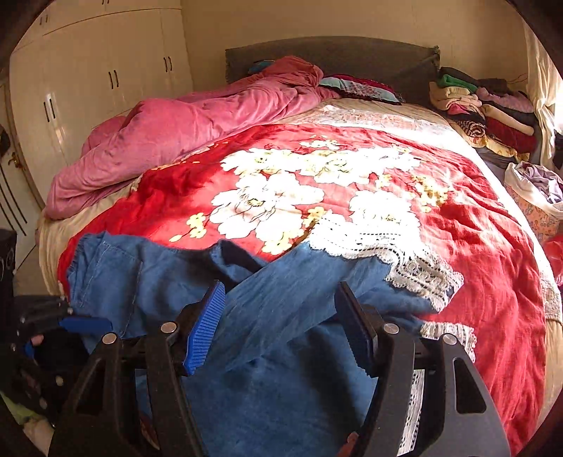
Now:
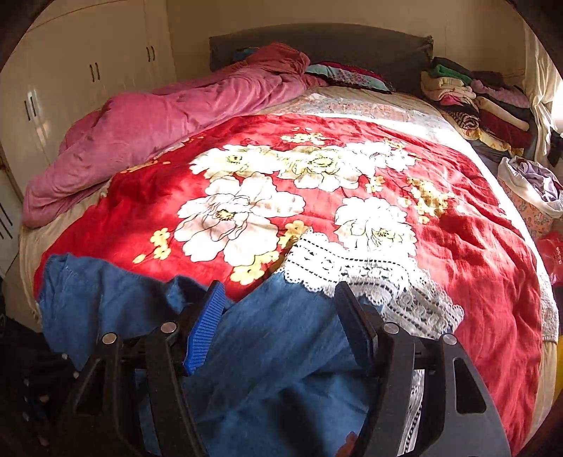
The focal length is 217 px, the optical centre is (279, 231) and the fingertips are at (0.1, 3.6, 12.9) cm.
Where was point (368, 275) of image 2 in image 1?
[378, 243]
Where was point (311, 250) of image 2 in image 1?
[331, 227]
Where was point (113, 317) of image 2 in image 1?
[152, 281]
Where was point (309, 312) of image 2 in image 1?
[331, 269]
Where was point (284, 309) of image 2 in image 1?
[311, 266]
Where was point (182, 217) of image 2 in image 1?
[216, 205]
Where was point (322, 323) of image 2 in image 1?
[343, 277]
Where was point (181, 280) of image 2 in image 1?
[224, 242]
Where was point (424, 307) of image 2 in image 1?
[428, 272]
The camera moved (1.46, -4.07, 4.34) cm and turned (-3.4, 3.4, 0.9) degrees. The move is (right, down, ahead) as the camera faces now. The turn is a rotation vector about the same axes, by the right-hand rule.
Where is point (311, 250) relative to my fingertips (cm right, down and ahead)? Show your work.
In image 1: (331, 227)
Lens distortion: small
With the camera's turn undone = (331, 227) rotated by (3.4, -3.4, -0.9) degrees = (318, 214)
Parallax in y = 214 - 250 = -36 px
Pixels from centre = 214 - 231 = -17 px
Depth = (focal length * move down - pixels from centre * move ahead) / parallax = (217 * (-4.07) - (-17) * 4.34) / (-36) = (-883.19 - (-73.78)) / (-36) = -809.41 / (-36) = 22.5 cm
Right of the camera = (x - centre x) * depth / focal length = (311 - 279) * 22.5 / 217 = 3.3 cm
Down from the camera = (y - centre y) * depth / focal length = (250 - 231) * 22.5 / 217 = 2.0 cm
From the fingertips = (right, down, depth) - fingertips = (3.3, 2.0, 22.5) - (0.1, 3.6, 12.9) = (3.2, -1.6, 9.6) cm
If I closed now, would that point be between the fingertips? no
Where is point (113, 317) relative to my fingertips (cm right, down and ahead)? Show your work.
In image 1: (152, 281)
Lens distortion: too large to triangulate
Depth ≈ 16.2 cm
Right of the camera ≈ -17.2 cm
Down from the camera ≈ 8.9 cm
From the fingertips = (right, down, depth) - fingertips = (-17.2, 8.9, 16.2) - (0.1, 3.6, 12.9) = (-17.3, 5.3, 3.3) cm
If I closed now, would that point be between the fingertips? no
